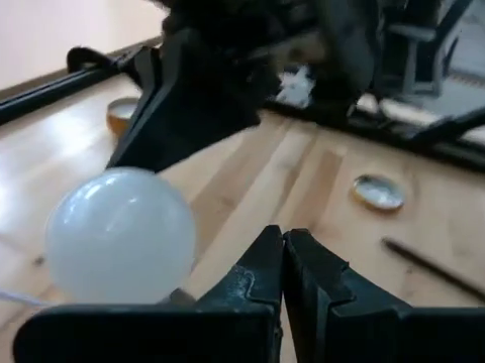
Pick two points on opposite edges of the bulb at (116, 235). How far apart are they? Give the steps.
Real size ≈ 5.2 cm
Endpoints: (46, 235), (195, 235)
Apparent size = 195 - 46 = 149 px
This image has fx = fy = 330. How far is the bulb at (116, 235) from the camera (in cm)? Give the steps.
Distance from the camera = focal length × real size / apparent size = 330 × 5.2 / 149 = 11.5 cm
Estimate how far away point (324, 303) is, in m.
0.06
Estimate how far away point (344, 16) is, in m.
0.11
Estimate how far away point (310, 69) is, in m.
0.15
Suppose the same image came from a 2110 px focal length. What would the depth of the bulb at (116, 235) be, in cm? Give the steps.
Distance from the camera = focal length × real size / apparent size = 2110 × 5.2 / 149 = 73.6 cm
